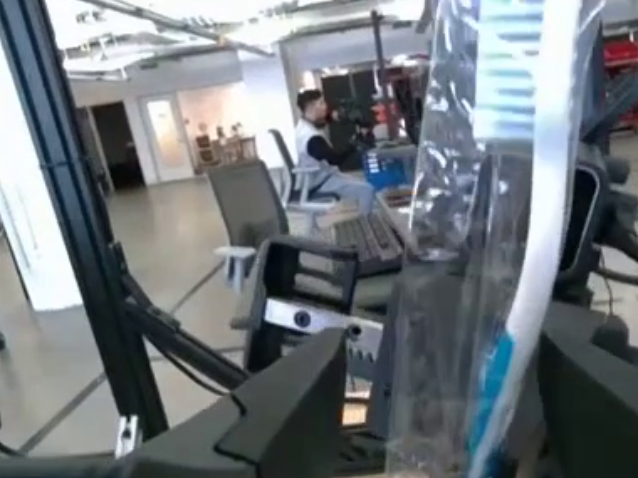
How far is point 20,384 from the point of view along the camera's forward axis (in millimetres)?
3217

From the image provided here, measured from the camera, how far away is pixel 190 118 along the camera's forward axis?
5.262m

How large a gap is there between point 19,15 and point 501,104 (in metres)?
0.546

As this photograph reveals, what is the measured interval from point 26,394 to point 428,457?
11.320ft

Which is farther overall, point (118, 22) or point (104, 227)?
point (118, 22)

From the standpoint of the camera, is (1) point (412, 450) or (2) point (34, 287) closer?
(1) point (412, 450)

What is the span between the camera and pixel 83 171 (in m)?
0.553

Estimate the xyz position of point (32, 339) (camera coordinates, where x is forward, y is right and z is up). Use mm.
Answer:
(3944, -1919, -689)

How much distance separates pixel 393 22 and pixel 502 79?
206.76 inches

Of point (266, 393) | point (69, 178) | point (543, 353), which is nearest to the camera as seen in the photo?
point (266, 393)

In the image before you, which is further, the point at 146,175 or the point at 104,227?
the point at 146,175

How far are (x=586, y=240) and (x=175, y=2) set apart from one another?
17.944ft

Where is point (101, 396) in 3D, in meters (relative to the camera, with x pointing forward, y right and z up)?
(2.853, -1.072, -0.791)

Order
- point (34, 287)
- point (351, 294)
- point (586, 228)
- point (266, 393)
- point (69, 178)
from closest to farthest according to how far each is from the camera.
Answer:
point (266, 393) < point (586, 228) < point (351, 294) < point (69, 178) < point (34, 287)

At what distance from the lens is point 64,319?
4238mm

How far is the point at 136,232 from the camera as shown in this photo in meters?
5.183

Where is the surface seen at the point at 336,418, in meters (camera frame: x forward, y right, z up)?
(0.097, 0.003, -0.032)

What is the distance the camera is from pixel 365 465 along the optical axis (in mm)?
591

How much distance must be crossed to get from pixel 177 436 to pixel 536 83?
72 mm

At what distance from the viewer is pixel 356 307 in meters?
0.208

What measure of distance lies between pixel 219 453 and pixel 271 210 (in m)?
3.209

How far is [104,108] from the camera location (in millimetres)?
5309

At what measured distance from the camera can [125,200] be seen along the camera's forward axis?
212.86 inches
